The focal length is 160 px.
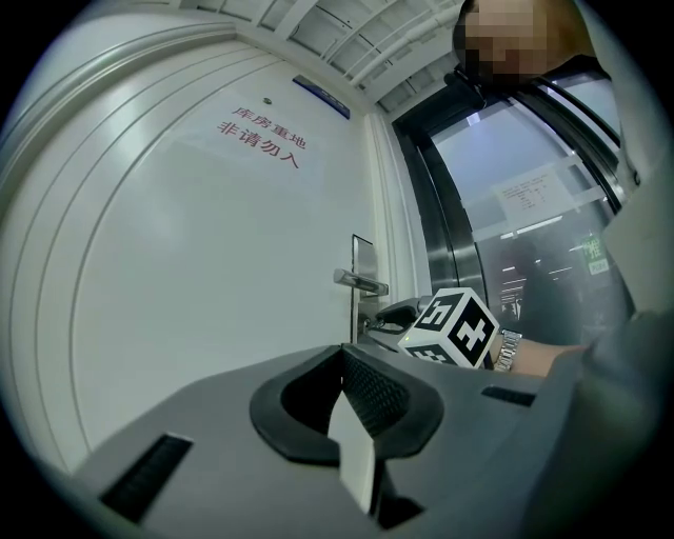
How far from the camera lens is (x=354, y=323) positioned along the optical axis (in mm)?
299

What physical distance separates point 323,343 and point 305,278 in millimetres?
115

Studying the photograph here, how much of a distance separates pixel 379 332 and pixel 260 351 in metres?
0.190

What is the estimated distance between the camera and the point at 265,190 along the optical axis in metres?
0.244

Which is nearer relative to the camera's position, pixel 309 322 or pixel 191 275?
pixel 191 275

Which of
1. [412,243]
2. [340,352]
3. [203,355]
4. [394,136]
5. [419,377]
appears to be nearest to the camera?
[419,377]

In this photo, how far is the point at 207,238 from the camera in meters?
0.175

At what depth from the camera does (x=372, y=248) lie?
387 mm

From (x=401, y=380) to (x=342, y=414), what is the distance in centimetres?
28.0

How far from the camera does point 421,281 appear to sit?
0.469m

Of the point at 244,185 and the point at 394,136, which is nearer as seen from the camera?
the point at 244,185

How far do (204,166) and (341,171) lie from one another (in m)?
0.327

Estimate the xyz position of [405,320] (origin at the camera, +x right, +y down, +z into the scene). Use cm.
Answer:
(12.1, 9.4, 26.3)

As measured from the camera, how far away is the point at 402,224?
1.462 feet

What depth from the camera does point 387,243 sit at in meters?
0.393

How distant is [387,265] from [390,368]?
32.3cm

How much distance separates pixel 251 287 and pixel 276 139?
0.318 metres

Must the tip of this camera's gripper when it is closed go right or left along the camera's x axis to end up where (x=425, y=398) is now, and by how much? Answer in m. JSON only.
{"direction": "right", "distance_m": 0.026}

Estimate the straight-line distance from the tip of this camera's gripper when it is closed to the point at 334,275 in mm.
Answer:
130

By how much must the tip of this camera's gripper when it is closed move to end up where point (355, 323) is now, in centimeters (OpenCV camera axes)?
(2.6, 5.6, 19.0)

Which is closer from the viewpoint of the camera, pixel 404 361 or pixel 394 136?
pixel 404 361

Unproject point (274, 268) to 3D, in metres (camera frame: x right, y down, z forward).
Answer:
(-0.096, 0.001, 0.230)

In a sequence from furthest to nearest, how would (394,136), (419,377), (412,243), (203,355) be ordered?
(394,136), (412,243), (203,355), (419,377)

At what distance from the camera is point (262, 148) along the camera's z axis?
25.3cm

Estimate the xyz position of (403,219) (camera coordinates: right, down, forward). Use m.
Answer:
(0.202, -0.149, 0.456)

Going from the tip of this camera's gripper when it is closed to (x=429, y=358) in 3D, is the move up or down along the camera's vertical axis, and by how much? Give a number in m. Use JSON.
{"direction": "down", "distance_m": 0.043}

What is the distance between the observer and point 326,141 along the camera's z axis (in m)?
0.390
